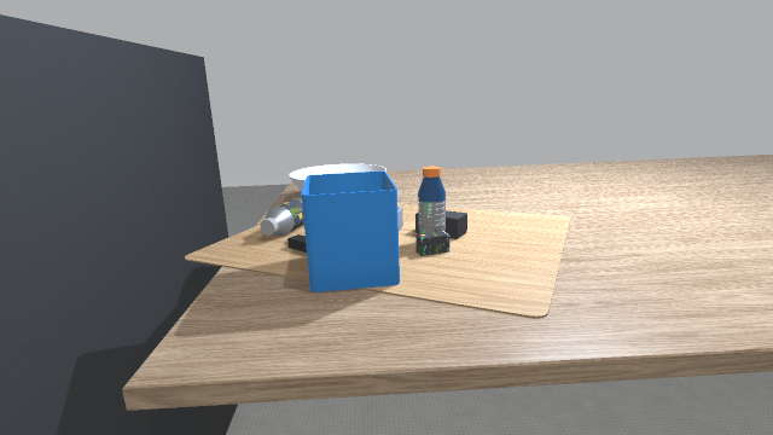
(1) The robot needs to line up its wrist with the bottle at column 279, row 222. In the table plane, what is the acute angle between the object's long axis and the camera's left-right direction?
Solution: 72 deg.
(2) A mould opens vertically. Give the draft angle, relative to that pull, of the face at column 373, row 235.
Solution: 0 deg.
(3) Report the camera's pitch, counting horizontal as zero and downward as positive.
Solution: 16 deg.
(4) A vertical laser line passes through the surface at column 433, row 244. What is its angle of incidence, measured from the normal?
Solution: 90 deg.
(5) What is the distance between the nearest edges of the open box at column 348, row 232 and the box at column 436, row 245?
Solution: 4 cm.
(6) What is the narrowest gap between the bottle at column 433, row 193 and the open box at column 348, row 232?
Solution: 6 cm.
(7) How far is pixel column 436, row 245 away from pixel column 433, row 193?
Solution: 8 cm.
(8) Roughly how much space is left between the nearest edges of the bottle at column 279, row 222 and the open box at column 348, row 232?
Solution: 11 cm.
